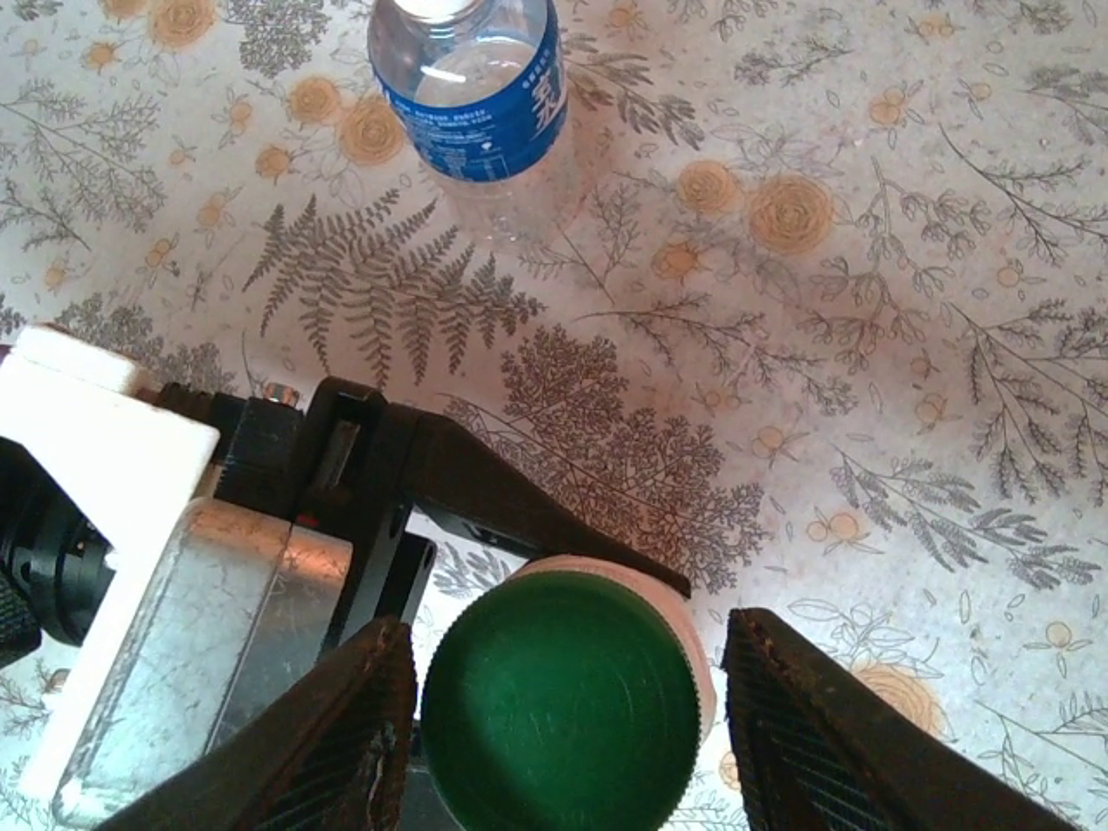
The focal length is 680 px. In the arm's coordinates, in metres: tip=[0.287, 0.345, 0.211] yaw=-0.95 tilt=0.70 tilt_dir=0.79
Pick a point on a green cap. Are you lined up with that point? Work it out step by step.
Green cap: at (563, 702)
Where the gripper would land if lowered straight down: (570, 647)
Error right in the image: about 0.000 m
Error up in the image: about -0.007 m
Image right, in the arm's axes = (cos(yaw), sin(yaw)) = (cos(-0.95), sin(-0.95)) = (0.582, -0.813)
Image up, in the arm's axes = (-sin(yaw), cos(yaw)) = (0.813, 0.582)
Move = error right * image right + error up * image up = 0.000 * (0.582, -0.813) + (-0.007) * (0.813, 0.582) = (-0.006, -0.004) m
Goal = tip + move = (0.287, 0.345) + (-0.006, -0.004) = (0.281, 0.341) m
Distance to move = sqrt((-0.006)^2 + (-0.004)^2) = 0.007 m
Lined up (within 0.02 m)? 0.007 < 0.02, so yes
